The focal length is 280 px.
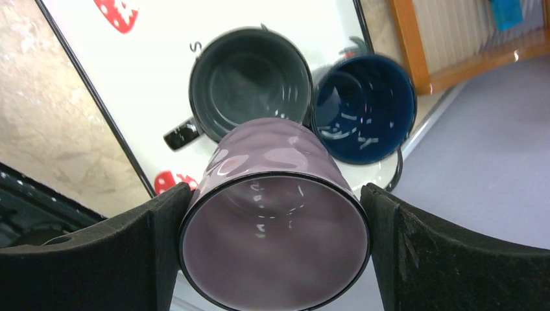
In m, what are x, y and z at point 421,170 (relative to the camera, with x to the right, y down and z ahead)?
(0.171, 0.013, 0.340)

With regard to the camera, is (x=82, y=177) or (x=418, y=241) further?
(x=82, y=177)

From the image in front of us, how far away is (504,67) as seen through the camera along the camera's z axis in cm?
33.3

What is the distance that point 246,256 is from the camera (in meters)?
0.163

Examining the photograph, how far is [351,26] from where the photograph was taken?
283mm

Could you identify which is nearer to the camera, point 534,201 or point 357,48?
point 534,201

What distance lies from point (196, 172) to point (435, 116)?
0.301 meters

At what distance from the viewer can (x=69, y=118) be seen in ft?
0.886

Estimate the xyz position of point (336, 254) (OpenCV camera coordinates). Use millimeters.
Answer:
(31, 52, 153)

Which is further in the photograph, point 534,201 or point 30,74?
point 30,74

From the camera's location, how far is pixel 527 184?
0.787 feet

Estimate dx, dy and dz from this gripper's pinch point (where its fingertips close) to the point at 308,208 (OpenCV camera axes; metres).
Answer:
(0.020, 0.017, 0.034)

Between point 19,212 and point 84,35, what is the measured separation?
7.42 inches

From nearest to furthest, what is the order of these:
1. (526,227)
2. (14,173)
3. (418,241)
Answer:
(418,241) → (526,227) → (14,173)

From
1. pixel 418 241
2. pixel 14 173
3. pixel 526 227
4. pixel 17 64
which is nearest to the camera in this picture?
pixel 418 241

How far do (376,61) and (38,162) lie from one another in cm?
32.9

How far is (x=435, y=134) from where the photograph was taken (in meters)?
0.356

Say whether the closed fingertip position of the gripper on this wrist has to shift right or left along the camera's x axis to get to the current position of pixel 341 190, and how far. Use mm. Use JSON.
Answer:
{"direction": "right", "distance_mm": 28}

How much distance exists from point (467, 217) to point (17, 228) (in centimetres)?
44.4

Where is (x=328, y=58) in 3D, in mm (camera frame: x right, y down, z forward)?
(50, -105, 292)

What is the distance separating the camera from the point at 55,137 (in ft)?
0.892

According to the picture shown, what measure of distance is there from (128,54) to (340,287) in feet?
0.873

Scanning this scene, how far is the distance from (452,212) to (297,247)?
7.60 inches

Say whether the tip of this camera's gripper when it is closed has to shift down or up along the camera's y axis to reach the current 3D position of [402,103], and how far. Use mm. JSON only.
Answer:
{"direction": "up", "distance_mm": 63}

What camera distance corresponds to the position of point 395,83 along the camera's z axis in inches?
9.19

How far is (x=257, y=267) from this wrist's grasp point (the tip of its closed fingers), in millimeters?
49

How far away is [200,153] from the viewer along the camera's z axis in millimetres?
296
